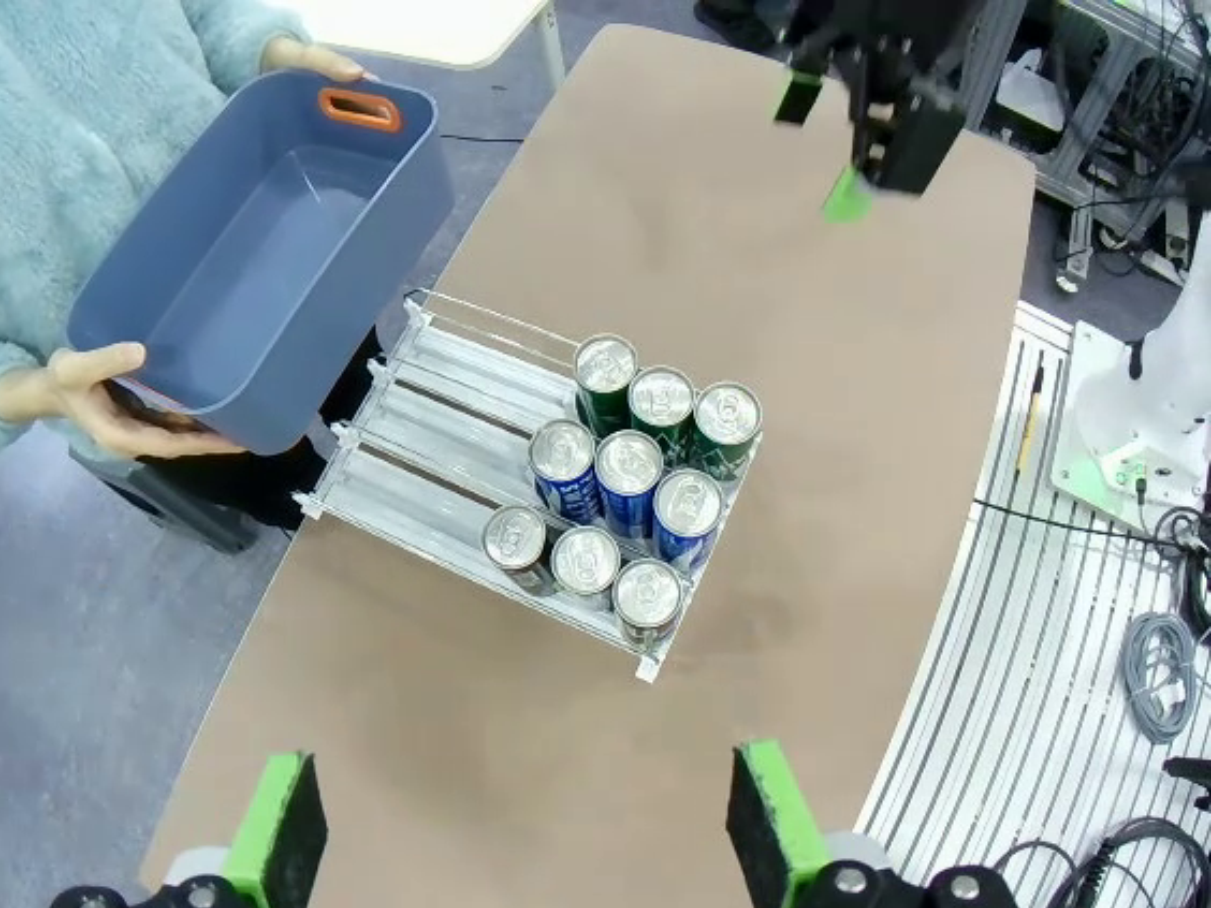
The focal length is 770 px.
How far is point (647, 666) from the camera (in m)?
0.652
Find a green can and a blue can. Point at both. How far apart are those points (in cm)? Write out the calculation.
Green can: at (660, 391), depth ≈ 58.5 cm
Blue can: at (563, 445), depth ≈ 58.7 cm
Gap across the image ≈ 8.6 cm
Depth gap = 58.7 - 58.5 = 0.2 cm
Straight-line distance = √(gap across the image² + depth gap²) = √(8.6² + 0.2²) = 8.6 cm
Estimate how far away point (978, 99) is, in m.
1.428
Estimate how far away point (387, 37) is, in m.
0.951
